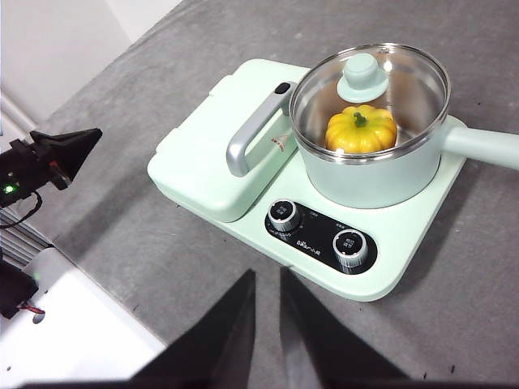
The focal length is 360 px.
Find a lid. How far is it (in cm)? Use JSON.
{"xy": [397, 79], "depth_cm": 38.1}
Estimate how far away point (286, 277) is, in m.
0.12
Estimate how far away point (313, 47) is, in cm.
69.0
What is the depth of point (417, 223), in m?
0.38
